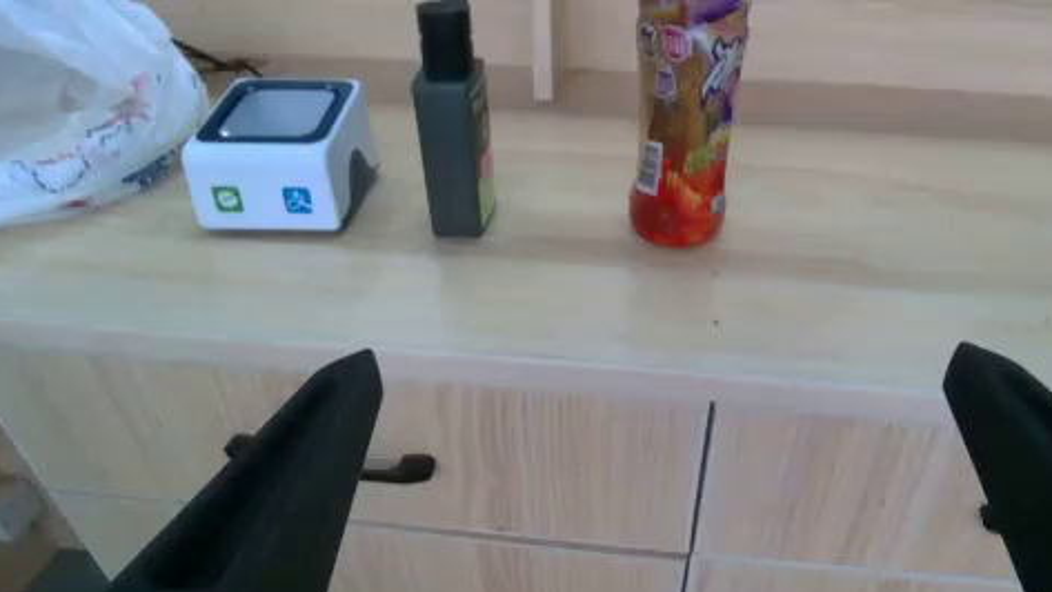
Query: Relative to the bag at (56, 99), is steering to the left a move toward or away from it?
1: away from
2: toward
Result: 2: toward
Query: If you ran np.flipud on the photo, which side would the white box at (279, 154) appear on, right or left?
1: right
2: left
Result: 2: left
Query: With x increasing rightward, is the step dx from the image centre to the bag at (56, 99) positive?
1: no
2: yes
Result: 1: no
